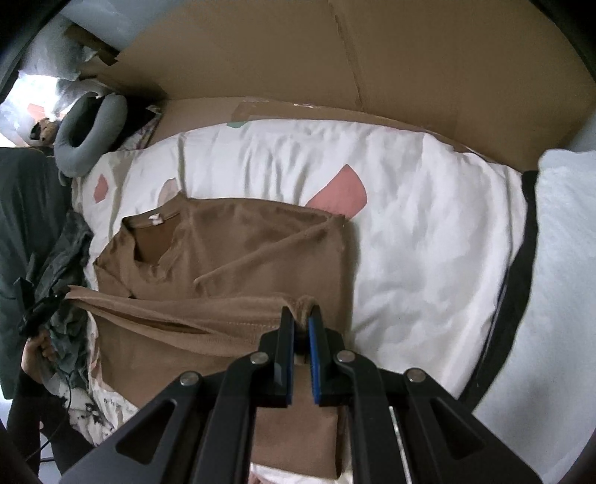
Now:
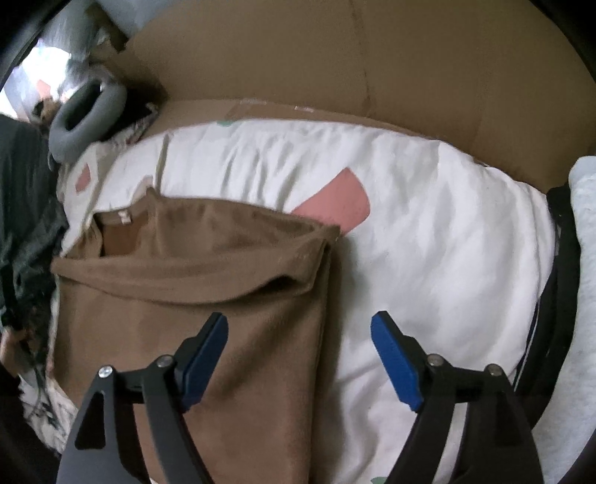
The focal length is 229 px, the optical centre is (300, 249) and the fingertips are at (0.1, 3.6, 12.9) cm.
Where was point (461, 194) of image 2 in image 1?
[441, 180]
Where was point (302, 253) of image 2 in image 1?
[320, 238]
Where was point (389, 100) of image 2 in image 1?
[378, 96]
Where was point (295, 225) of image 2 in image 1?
[310, 215]
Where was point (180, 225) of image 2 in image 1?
[213, 223]
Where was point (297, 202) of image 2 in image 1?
[309, 195]
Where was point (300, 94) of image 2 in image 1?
[299, 92]
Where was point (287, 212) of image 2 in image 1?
[302, 205]
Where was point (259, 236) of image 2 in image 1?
[284, 227]
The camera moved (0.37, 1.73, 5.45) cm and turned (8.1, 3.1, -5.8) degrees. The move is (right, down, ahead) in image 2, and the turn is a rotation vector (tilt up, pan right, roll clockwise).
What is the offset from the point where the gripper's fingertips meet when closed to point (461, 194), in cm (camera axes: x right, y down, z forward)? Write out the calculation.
In image 1: (441, 180)
Lens distortion: too large to triangulate
Estimated depth ~ 14.5 cm
Right of the camera ~ 12.9 cm
Down from the camera ~ -4.4 cm
Offset = (right, down, depth) - fingertips = (12.9, -4.4, 14.5) - (0.1, 3.6, 12.9) = (12.8, -8.0, 1.6) cm
Would closing now pinch that exact spot? no
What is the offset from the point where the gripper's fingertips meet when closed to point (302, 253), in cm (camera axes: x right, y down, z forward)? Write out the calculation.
In image 1: (320, 238)
Lens distortion: small
With the camera's turn undone = (320, 238) rotated by (-8.1, -3.1, 5.8) degrees = (307, 272)
Shift in y = 272 - 253 = 19 px
Pixels from centre = 272 - 249 = 23 px
Depth = (focal length * move down - pixels from centre * move ahead) / shift = (229 * 1.73 - 23 * 5.45) / 19 = (396.17 - 125.35) / 19 = 270.82 / 19 = 14.3 cm
Right of the camera = (x - centre x) * depth / focal length = (302 - 300) * 14.3 / 229 = 0.1 cm
Down from the camera = (y - centre y) * depth / focal length = (253 - 249) * 14.3 / 229 = 0.2 cm
Offset = (right, down, depth) - fingertips = (0.1, 0.2, 14.3) - (0.1, 3.6, 12.9) = (0.0, -3.4, 1.4) cm
Would closing now pinch that exact spot? no
